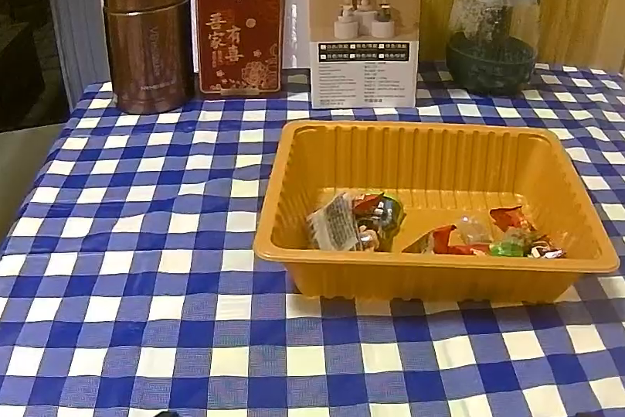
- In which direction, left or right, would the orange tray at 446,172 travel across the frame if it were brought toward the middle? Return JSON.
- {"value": "left"}
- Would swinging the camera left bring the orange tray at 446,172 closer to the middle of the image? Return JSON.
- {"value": "no"}
